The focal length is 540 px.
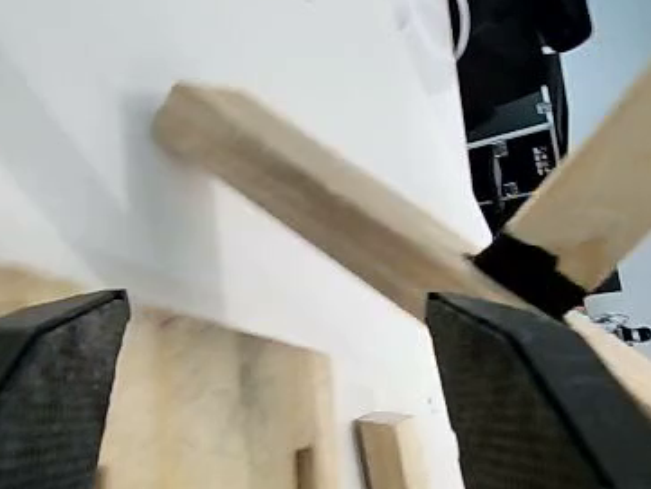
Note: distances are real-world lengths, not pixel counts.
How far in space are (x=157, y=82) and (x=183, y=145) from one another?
0.024 m

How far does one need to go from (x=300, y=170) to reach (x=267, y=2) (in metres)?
0.141

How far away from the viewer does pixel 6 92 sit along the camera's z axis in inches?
4.54

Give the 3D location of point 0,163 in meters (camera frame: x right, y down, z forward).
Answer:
(-0.069, -0.017, 0.110)

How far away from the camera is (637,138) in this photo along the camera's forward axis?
134 mm

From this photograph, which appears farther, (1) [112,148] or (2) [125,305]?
(1) [112,148]

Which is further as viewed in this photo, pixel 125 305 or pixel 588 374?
pixel 125 305

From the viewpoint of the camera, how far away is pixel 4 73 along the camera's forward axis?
0.381ft

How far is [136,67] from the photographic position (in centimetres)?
16.0

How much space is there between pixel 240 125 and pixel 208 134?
0.40 inches

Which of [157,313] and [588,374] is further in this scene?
[157,313]

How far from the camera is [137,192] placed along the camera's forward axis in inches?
5.83

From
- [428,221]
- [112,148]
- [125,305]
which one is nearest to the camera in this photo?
[125,305]

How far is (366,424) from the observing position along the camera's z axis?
250 mm

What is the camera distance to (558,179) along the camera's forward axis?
14.2 cm

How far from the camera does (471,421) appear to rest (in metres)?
0.086

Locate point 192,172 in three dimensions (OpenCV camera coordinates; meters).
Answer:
(-0.043, -0.023, 0.174)

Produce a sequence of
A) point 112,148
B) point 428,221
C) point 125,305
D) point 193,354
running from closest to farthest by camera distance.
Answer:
point 125,305, point 193,354, point 112,148, point 428,221

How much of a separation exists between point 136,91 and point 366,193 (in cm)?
7.4

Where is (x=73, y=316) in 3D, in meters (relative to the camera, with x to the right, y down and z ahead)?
(-0.037, 0.011, 0.076)

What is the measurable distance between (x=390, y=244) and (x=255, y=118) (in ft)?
0.190

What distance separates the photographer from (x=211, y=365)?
126 mm
